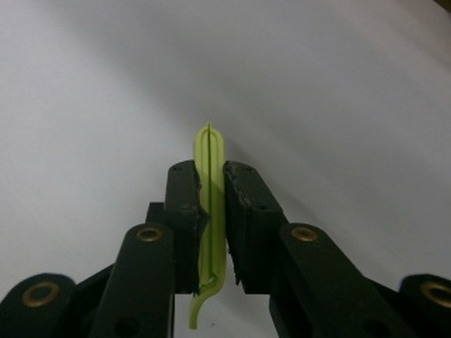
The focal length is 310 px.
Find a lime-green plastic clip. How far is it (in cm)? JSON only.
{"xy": [207, 155], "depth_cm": 9.0}
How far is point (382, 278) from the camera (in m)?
0.132
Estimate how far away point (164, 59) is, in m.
0.149
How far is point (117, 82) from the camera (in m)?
0.147
